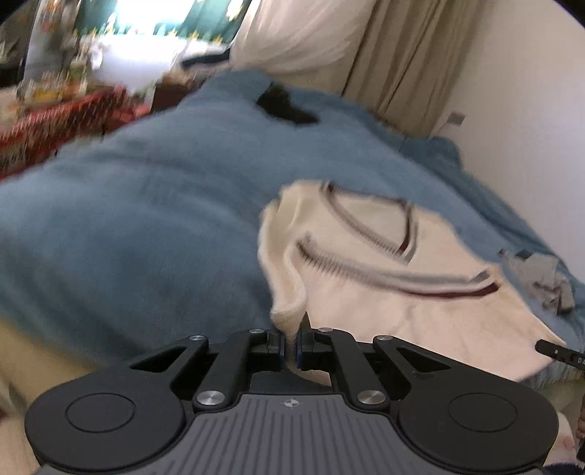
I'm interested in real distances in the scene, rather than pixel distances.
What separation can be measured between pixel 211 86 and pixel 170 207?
4.308 ft

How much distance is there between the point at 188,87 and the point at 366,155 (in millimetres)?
1328

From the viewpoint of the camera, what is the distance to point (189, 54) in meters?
1.435

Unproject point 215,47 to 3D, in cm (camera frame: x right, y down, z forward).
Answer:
(-53.8, -144.1, 142.0)

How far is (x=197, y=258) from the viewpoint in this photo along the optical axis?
0.178 m

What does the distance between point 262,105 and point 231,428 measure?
1271mm

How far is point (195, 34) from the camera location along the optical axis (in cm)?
133.9

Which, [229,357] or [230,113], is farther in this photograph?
[230,113]

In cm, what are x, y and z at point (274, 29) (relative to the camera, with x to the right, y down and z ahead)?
(-12.7, -150.6, 133.8)

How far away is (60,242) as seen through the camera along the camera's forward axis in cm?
12.3

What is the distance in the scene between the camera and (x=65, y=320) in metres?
0.110

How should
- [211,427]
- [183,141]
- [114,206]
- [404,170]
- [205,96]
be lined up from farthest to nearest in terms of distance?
[205,96], [404,170], [183,141], [114,206], [211,427]

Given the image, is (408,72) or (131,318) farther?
(408,72)

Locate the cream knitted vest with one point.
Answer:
(421, 303)

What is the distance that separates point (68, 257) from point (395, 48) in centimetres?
206.3

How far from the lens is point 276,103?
108.9 cm

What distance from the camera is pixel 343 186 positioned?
508mm

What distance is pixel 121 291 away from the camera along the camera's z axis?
0.429 feet
